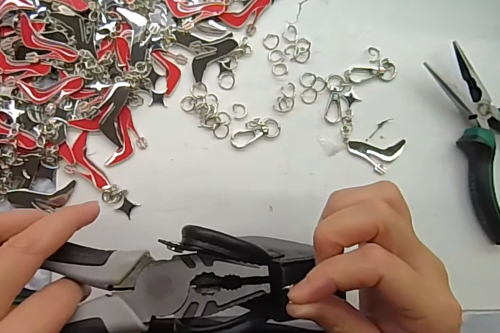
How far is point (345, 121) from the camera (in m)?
0.29
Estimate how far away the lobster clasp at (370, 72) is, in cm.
29.6
